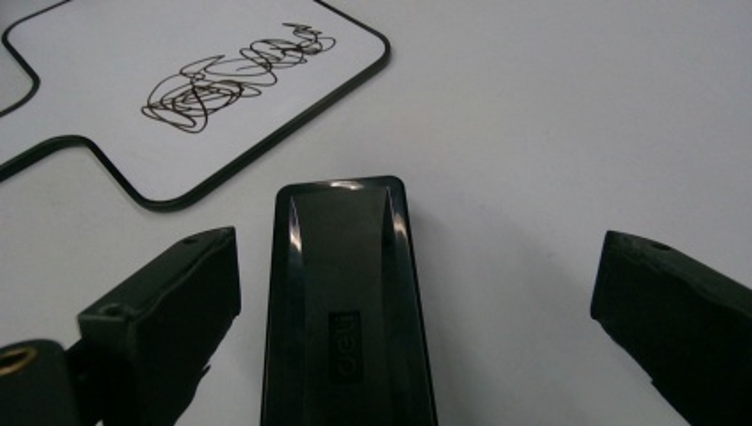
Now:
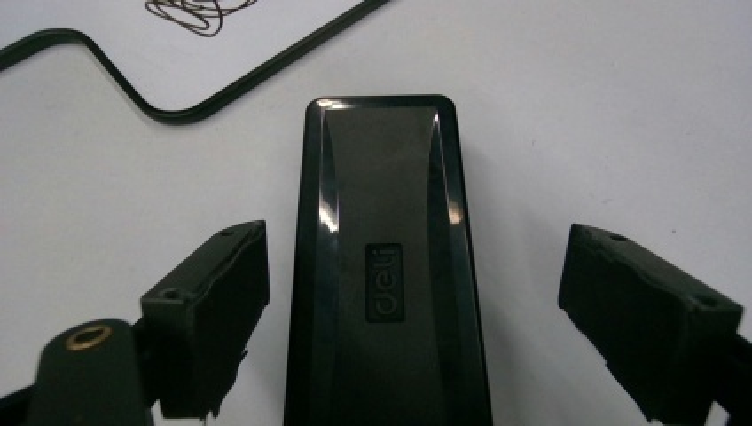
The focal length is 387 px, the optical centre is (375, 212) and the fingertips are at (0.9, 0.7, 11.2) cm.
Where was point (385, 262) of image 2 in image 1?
[345, 328]
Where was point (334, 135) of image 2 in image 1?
[300, 217]
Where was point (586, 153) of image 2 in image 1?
[530, 213]
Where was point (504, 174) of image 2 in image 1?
[458, 238]
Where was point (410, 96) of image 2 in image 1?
[365, 178]
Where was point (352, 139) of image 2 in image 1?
[315, 219]
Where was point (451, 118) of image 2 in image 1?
[400, 195]
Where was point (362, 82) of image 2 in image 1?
[330, 165]
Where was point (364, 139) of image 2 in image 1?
[326, 219]
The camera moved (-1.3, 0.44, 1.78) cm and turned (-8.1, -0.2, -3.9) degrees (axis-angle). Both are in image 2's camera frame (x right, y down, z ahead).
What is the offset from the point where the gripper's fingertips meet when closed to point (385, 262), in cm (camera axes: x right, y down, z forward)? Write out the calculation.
Match in image 1: (345, 328)
Lens distortion: small
Without the rotation = (345, 328) rotated by (8.1, 0.2, 3.9) degrees = (342, 268)
Parallax in x = 342 - 385 = -43 px
Pixels from centre = 342 - 375 = -33 px
Depth = (focal length · move right - pixels from centre · move ahead) / parallax = (387 · (-1.3) - (-33) · 1.78) / (-43) = (-503.1 - (-58.74)) / (-43) = -444.36 / (-43) = 10.3 cm
Right of the camera = (x - centre x) · depth / focal length = (385 - 375) · 10.3 / 387 = 0.3 cm
Down from the camera = (y - centre y) · depth / focal length = (262 - 212) · 10.3 / 387 = 1.3 cm
From the fingertips = (right, down, depth) - fingertips = (0.3, 1.3, 10.3) - (0.9, 0.7, 11.2) = (-0.6, 0.6, -0.9) cm
Would the fingertips close on that exact spot? yes
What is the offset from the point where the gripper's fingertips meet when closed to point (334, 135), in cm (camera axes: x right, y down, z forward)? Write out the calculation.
Match in image 1: (300, 217)
Lens distortion: small
Without the rotation = (300, 217) rotated by (8.1, 0.2, 3.9) degrees = (302, 157)
Parallax in x = 302 - 334 = -32 px
Pixels from centre = 302 - 375 = -73 px
Depth = (focal length · move right - pixels from centre · move ahead) / parallax = (387 · (-1.3) - (-73) · 1.78) / (-32) = (-503.1 - (-129.94)) / (-32) = -373.16 / (-32) = 11.7 cm
Right of the camera = (x - centre x) · depth / focal length = (334 - 375) · 11.7 / 387 = -1.2 cm
Down from the camera = (y - centre y) · depth / focal length = (135 - 212) · 11.7 / 387 = -2.3 cm
From the fingertips = (right, down, depth) - fingertips = (-1.2, -2.3, 11.7) - (0.9, 0.7, 11.2) = (-2.1, -3.0, 0.5) cm
Would the fingertips close on that exact spot? no
